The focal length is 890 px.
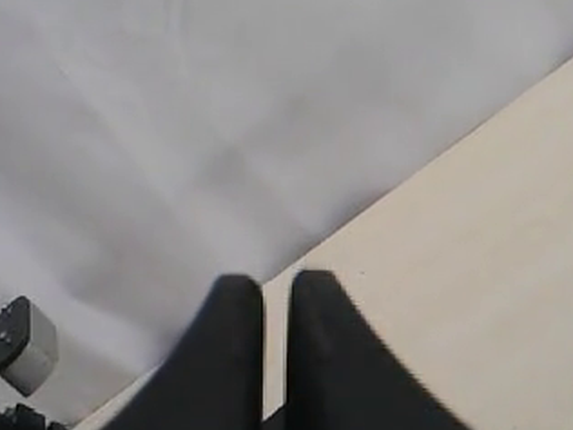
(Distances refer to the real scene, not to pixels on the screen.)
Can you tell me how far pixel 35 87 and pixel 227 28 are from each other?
15.1 cm

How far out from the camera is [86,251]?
721mm

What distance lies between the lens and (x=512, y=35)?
26.81 inches

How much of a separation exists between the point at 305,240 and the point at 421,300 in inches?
6.94

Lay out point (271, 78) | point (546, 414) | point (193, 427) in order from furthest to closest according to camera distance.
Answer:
1. point (271, 78)
2. point (546, 414)
3. point (193, 427)

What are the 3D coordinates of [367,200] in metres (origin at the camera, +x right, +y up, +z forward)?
(0.066, 0.012, 0.737)

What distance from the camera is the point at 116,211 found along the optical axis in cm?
70.9

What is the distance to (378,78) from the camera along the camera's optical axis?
0.69 meters

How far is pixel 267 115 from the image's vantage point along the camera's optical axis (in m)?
0.69

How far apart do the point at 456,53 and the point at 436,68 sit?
0.060ft

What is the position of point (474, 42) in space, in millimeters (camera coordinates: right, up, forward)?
(143, 131, 680)

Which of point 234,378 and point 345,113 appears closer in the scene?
point 234,378

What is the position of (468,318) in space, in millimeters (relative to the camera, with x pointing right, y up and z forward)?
(106, -60, 539)

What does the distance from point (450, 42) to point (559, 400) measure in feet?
1.05

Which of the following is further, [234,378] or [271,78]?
[271,78]

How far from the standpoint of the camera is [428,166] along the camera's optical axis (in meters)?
0.72

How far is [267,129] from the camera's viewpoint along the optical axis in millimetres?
698

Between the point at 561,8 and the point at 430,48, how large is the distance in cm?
10.1

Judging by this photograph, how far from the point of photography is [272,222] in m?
0.74

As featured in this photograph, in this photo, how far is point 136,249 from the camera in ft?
2.38

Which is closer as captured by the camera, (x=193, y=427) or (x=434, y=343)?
(x=193, y=427)

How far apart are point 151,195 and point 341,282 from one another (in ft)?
0.54

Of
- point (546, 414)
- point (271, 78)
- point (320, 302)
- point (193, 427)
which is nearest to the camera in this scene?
point (193, 427)
